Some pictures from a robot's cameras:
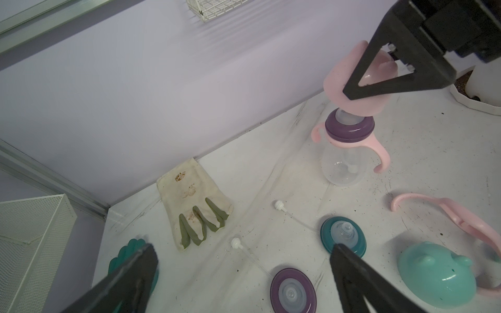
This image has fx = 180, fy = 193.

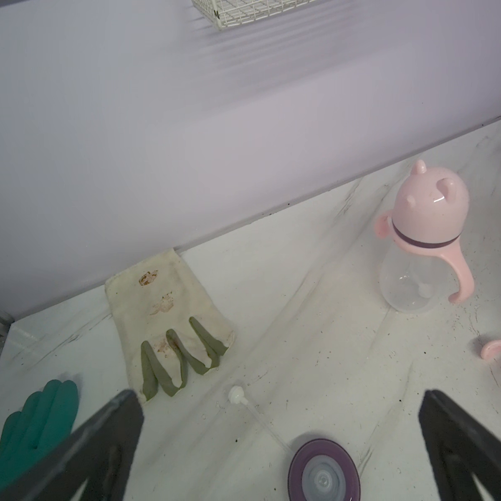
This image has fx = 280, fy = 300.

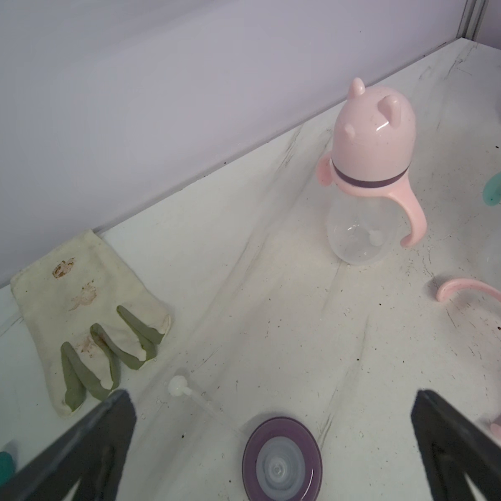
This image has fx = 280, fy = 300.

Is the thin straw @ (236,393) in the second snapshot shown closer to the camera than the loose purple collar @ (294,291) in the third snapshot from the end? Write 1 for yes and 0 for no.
0
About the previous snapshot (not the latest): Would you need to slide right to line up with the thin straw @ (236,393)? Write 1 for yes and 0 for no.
0
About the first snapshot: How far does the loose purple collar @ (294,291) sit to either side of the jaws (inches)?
Right 2.8 inches.
